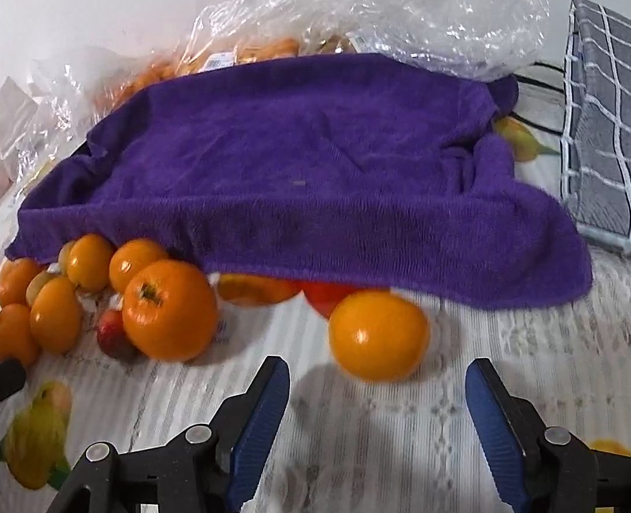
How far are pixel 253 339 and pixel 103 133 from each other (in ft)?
0.884

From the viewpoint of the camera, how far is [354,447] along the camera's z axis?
11.0 centimetres

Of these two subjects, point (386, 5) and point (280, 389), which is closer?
point (280, 389)

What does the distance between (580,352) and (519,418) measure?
6.7cm

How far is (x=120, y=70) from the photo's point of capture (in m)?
0.383

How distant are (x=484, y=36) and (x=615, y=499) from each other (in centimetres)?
31.2

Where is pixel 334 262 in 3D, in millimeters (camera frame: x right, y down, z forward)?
(8, 2, 152)

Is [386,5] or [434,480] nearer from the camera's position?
[434,480]

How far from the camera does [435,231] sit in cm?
12.9

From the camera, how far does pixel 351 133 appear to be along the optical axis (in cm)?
23.5

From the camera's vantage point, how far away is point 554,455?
2.21 inches

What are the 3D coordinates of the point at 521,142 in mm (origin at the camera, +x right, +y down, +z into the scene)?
(142, -83, 216)

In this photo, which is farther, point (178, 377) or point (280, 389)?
point (178, 377)

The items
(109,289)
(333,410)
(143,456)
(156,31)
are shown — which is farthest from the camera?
(156,31)

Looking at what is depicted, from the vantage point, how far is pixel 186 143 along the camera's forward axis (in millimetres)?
277

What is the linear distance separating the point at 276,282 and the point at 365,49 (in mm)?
249

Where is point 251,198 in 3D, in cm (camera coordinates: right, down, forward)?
(-2.7, -2.4, 14.8)

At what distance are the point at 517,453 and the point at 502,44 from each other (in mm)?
283

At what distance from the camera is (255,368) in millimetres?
139

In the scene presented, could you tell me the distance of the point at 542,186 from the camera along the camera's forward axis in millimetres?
181

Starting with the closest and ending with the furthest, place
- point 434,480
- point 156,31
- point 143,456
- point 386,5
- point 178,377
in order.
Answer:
point 143,456 < point 434,480 < point 178,377 < point 386,5 < point 156,31

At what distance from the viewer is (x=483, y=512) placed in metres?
0.083

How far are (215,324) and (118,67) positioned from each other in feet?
1.429
